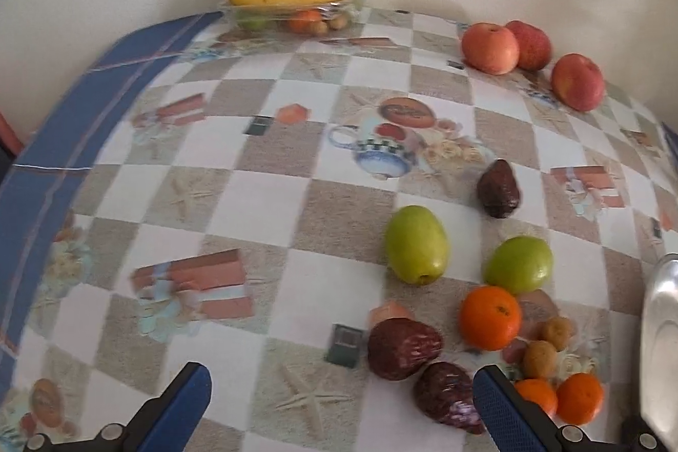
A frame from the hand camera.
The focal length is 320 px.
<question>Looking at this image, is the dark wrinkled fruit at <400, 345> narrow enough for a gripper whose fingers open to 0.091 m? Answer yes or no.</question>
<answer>yes</answer>
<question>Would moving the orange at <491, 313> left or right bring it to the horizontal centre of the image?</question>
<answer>left</answer>
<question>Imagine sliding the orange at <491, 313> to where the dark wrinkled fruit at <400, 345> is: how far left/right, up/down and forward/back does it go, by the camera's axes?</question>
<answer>0.053 m left; 0.014 m down; 0.005 m back</answer>
